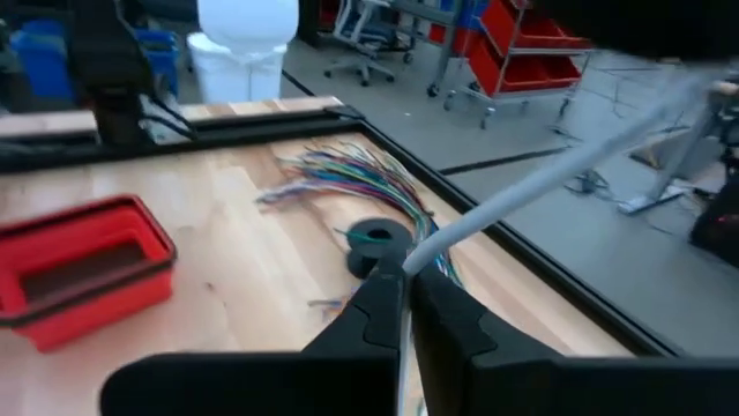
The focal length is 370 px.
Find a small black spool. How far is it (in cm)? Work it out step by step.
Position in the image: (381, 230)
Edges: (346, 259), (402, 226)
Size in pixels = sqrt((402 - 346)^2 + (259 - 226)^2) = 65 px
Physical size ≈ 6.9 cm
Distance from the camera = focal length * physical size / size in pixels = 370 * 6.9 / 65 = 39.3 cm
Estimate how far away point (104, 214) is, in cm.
34.5
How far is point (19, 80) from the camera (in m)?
2.05
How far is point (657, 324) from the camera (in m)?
1.44
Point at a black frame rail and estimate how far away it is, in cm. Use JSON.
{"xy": [239, 131], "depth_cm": 58.1}
